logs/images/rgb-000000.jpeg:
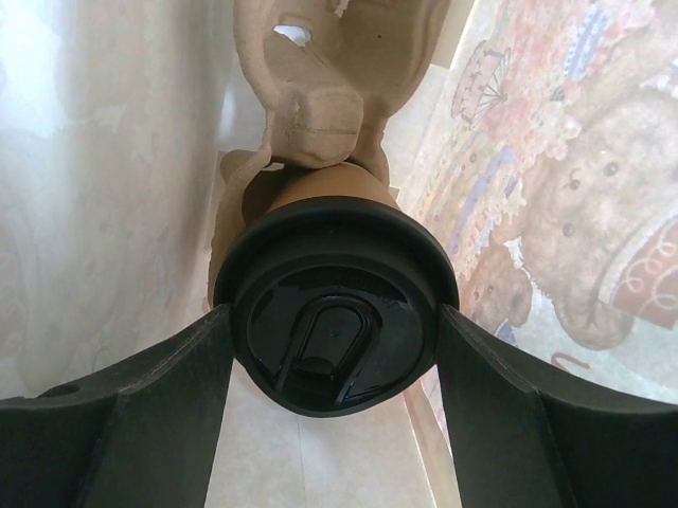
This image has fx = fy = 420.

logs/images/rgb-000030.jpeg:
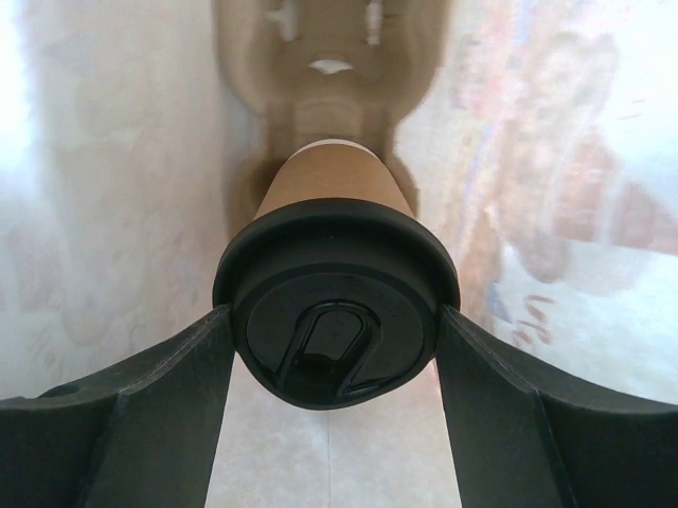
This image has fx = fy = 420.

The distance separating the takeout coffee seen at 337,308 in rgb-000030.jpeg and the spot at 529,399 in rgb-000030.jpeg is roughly 0.068 m.
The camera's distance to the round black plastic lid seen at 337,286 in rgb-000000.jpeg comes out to 0.131 m.
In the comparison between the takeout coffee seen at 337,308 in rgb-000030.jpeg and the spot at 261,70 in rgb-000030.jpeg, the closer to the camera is the takeout coffee seen at 337,308 in rgb-000030.jpeg.
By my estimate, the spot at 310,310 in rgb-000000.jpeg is 0.134 m from the camera.
